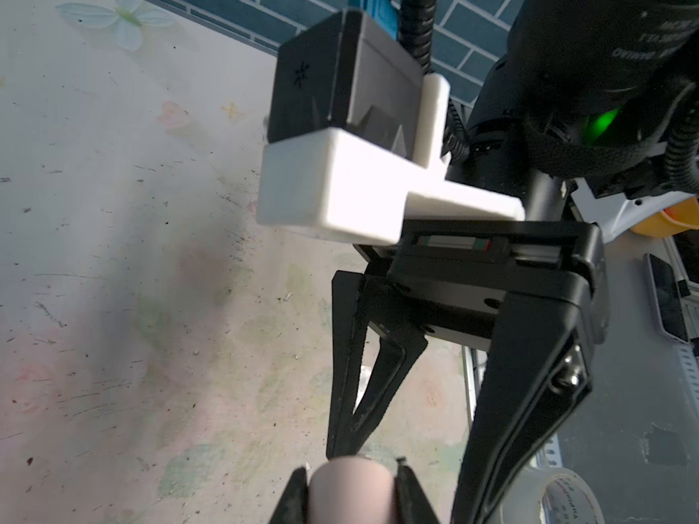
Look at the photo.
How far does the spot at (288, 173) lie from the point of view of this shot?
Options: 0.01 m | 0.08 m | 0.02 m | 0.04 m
0.08 m
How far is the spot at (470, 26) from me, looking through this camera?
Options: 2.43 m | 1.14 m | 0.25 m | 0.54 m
0.54 m
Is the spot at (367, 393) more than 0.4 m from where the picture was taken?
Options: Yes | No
No
